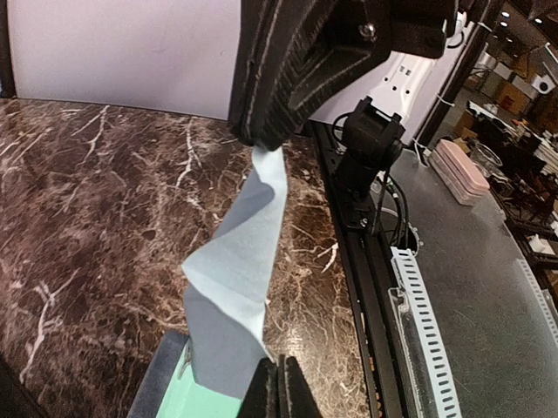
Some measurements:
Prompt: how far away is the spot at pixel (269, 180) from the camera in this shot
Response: Roughly 9.5 cm

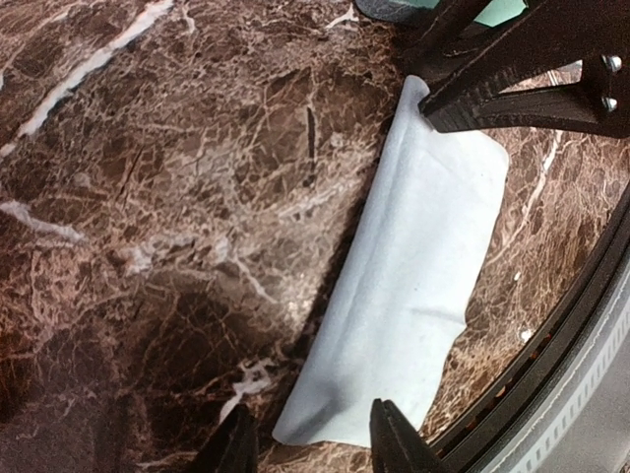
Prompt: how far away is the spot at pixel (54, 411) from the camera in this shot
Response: Roughly 8.3 cm

